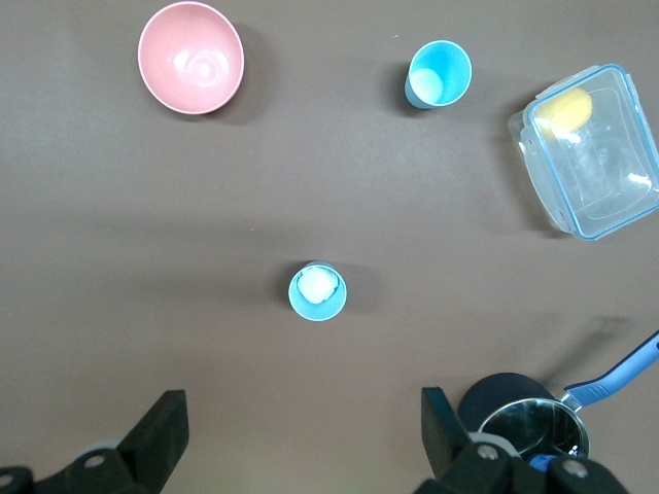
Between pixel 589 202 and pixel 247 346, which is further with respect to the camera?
pixel 247 346

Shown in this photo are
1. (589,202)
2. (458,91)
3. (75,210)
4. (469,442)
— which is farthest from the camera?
(75,210)

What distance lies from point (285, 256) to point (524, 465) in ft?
1.675

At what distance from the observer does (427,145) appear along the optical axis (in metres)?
0.573

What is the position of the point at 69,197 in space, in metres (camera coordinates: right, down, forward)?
(-0.386, -0.076, 0.581)

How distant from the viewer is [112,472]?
3.88 inches

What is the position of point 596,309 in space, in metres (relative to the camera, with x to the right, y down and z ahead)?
(0.414, 0.095, 0.618)

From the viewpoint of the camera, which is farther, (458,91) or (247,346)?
(247,346)

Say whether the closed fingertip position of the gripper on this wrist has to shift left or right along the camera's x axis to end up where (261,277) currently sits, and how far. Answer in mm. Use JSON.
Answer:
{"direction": "left", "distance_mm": 97}

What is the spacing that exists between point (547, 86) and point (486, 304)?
327 millimetres

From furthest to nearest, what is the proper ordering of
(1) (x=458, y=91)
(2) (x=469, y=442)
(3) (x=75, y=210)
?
(3) (x=75, y=210) > (1) (x=458, y=91) > (2) (x=469, y=442)

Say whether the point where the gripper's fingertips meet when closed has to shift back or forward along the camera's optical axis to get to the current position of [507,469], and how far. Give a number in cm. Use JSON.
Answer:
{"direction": "back", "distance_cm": 6.6}

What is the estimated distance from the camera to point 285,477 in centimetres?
66.6

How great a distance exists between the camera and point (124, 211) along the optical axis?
0.585m

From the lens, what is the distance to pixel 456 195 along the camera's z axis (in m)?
0.586

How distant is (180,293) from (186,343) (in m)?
0.081

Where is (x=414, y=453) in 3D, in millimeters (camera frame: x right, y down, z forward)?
(137, 341, 660)

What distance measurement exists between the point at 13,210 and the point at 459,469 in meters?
0.707

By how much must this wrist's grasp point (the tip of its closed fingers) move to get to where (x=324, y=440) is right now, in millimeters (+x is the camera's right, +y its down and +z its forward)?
(-1, 258, 490)

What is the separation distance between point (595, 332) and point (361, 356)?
372 millimetres

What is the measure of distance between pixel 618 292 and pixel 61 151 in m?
0.862

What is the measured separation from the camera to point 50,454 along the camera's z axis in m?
0.655

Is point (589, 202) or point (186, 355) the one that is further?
point (186, 355)

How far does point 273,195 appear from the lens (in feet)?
1.915

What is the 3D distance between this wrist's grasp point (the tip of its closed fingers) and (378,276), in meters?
0.450

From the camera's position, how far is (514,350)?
2.063ft

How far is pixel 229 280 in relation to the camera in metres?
0.606
